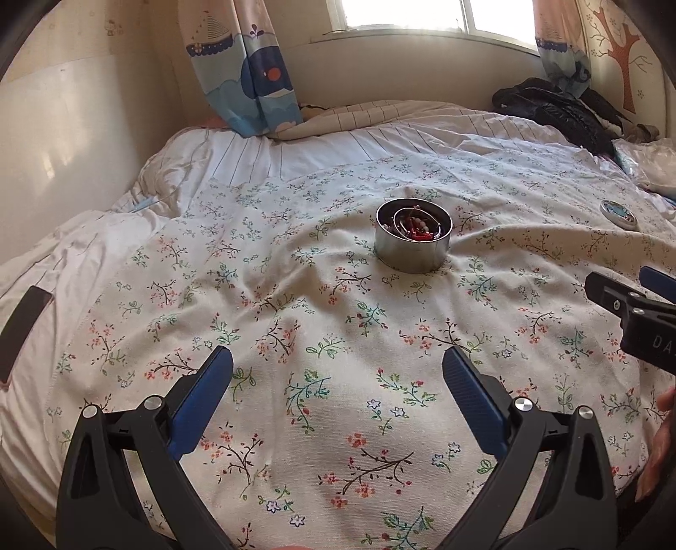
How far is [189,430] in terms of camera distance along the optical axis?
6.6 centimetres

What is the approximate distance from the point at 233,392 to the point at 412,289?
20.8 centimetres

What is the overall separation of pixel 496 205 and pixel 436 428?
13.23 inches

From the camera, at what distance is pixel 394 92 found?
90.1 cm

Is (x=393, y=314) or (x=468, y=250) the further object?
(x=468, y=250)

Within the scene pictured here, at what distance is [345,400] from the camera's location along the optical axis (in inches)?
6.71

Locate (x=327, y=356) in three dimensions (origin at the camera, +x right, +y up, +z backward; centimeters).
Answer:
(-0.7, -6.7, -21.0)

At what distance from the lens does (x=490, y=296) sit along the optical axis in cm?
24.5

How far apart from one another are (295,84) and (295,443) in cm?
120.2

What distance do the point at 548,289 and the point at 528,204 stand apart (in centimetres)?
19.3

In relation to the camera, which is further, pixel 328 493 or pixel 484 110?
pixel 484 110

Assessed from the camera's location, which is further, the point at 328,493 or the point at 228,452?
the point at 228,452

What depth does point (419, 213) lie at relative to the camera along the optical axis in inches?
13.12

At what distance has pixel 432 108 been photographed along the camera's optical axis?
785 millimetres

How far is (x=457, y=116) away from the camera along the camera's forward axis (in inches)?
27.50

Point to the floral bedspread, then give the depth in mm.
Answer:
[296, 322], 246 mm

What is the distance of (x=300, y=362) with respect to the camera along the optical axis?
0.203m

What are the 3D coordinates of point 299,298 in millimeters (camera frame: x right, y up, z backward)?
(-41, -26, -291)
